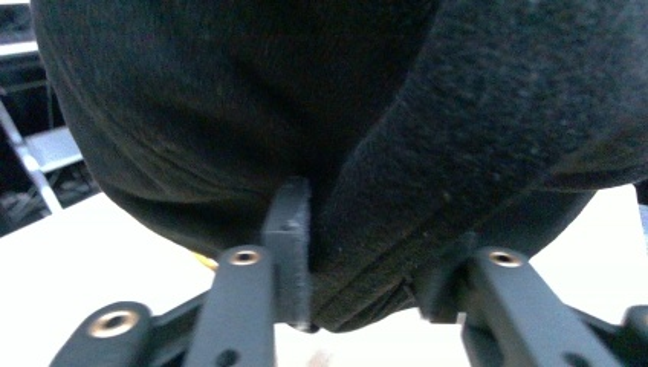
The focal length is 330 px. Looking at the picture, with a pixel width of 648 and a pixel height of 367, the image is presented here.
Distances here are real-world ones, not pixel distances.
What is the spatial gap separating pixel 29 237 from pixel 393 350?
0.425m

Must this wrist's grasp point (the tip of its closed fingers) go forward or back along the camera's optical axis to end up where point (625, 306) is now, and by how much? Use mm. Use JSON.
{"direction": "forward", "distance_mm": 175}

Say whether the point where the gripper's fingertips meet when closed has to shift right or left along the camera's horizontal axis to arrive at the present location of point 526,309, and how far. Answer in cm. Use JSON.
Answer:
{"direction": "right", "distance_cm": 2.6}

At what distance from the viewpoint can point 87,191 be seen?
5.639 ft

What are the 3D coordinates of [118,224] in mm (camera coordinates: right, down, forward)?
(-253, 49, 405)

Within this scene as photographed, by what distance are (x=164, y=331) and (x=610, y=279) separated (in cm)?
40.0

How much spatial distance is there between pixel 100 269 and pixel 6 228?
4.011ft

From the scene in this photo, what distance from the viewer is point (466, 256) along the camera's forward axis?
77mm

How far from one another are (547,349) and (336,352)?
237mm

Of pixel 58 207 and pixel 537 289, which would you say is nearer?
pixel 537 289

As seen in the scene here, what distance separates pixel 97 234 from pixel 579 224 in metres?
0.565

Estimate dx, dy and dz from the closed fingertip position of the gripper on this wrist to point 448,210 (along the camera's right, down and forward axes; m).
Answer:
(0.019, -0.001, -0.036)

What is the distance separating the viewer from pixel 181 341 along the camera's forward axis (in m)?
0.066

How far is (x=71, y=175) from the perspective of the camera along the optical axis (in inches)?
70.90

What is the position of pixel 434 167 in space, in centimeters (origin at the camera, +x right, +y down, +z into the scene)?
(2.4, -0.4, 7.3)

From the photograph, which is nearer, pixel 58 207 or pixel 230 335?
pixel 230 335

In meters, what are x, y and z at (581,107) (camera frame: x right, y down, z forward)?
(0.049, -0.015, 0.063)

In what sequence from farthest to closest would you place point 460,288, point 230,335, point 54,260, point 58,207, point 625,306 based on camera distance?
point 58,207
point 54,260
point 625,306
point 460,288
point 230,335

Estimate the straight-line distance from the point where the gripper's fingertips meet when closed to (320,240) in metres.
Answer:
0.033

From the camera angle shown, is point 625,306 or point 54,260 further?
point 54,260

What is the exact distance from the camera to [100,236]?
38.5 centimetres

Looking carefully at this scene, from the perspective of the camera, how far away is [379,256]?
0.310ft

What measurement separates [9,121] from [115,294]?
140.2cm

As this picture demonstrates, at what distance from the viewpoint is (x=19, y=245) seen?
1.230ft

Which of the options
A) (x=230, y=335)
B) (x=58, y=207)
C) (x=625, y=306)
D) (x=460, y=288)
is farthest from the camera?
(x=58, y=207)

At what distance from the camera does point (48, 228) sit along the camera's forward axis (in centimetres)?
40.0

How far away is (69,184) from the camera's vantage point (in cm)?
178.1
